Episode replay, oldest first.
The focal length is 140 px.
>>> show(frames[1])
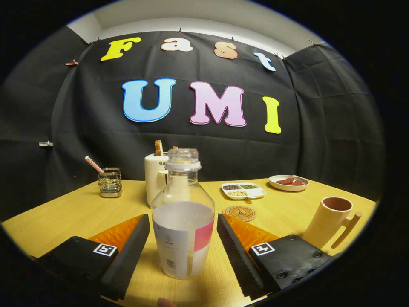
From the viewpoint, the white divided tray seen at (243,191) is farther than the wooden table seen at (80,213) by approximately 10.1 inches.
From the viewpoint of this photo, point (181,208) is 4.2 inches away.
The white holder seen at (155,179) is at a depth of 12.8 inches.
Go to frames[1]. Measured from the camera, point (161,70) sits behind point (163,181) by 13.4 inches.
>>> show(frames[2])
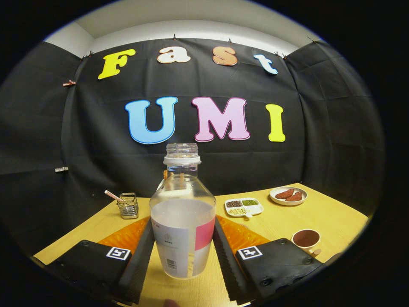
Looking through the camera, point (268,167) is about 35.0 inches away.
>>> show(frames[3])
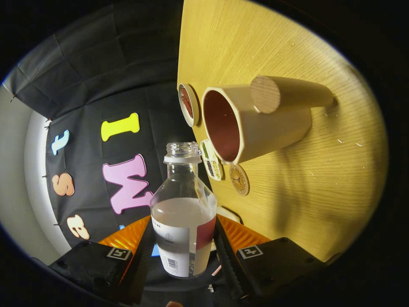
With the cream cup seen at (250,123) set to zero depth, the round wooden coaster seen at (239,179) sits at 10.5 inches.
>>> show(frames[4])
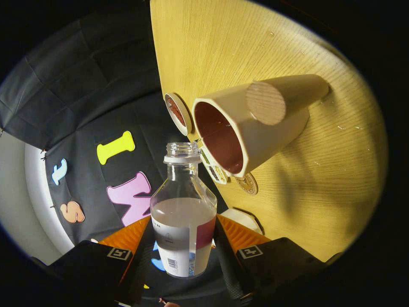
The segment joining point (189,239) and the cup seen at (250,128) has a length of 4.3 inches.
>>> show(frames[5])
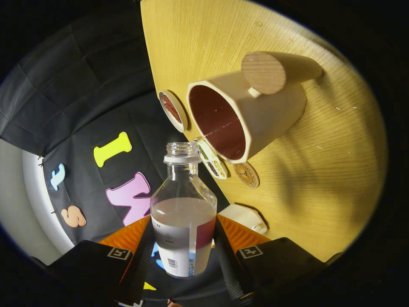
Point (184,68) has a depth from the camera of 11.8 inches.
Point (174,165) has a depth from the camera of 4.3 inches.
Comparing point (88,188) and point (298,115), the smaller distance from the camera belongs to point (298,115).
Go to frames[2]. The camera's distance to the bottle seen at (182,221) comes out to 3.8 inches.
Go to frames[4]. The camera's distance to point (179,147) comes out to 4.2 inches.
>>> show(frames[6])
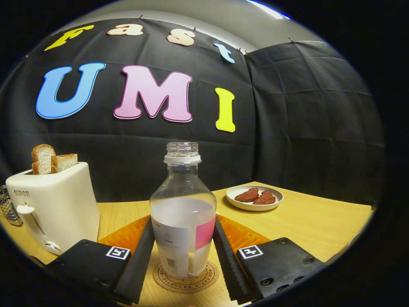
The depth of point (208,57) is 28.7 inches.
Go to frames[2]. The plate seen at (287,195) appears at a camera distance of 22.2 inches.
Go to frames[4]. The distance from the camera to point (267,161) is 9.8 inches.
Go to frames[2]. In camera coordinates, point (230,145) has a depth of 32.1 inches.
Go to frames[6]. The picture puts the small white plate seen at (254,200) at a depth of 16.4 inches.
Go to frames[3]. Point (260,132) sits 3.8 inches from the camera.
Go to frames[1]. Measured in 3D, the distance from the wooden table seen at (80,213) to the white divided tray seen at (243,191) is 20.3 inches.
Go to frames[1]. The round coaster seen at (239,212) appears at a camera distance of 12.1 inches.
